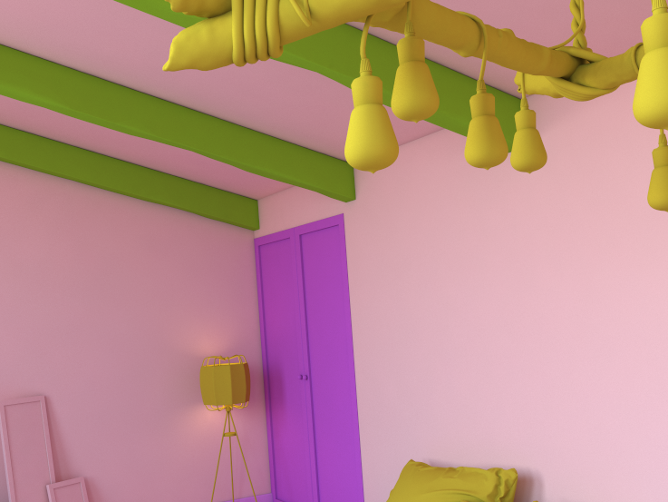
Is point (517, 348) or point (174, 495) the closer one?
point (517, 348)

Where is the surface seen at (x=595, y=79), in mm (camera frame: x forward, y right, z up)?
(2386, 755, 493)

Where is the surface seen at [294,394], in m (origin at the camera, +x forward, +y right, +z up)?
(7.23, -0.36, -1.30)

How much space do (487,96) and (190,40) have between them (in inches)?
28.6

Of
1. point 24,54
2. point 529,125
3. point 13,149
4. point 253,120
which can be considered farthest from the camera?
point 13,149

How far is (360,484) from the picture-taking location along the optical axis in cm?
626

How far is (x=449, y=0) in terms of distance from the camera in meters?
3.79

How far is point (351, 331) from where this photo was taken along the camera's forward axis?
20.8 feet

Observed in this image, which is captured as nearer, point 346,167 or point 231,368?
point 346,167

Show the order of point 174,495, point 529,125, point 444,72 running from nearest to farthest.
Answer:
1. point 529,125
2. point 444,72
3. point 174,495

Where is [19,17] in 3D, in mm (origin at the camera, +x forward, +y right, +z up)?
(4617, -1804, 1334)

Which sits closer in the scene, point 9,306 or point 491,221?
point 491,221

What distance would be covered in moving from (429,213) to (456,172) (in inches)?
15.0

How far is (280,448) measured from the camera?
749 cm

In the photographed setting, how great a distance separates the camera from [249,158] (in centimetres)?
582

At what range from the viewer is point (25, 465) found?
20.9 feet

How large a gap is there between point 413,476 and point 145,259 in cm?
342

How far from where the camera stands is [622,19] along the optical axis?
375 cm

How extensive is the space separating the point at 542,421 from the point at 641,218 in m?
1.31

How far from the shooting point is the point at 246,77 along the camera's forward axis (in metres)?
4.98

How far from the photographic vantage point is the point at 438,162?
5371 mm

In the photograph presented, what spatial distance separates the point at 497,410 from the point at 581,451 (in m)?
0.67

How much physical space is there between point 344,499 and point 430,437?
1.40 m
